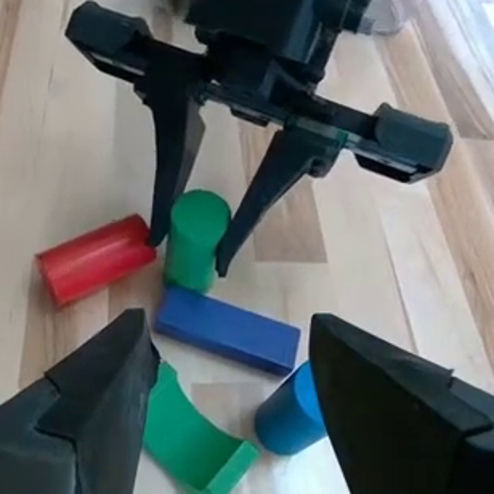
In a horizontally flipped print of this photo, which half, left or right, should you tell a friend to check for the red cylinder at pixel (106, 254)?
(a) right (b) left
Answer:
(a)
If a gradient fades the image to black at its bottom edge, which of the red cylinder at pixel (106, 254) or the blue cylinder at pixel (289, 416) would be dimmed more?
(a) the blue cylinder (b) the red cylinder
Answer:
(a)
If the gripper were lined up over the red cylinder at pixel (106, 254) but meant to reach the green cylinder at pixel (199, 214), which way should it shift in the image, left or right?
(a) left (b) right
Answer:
(b)
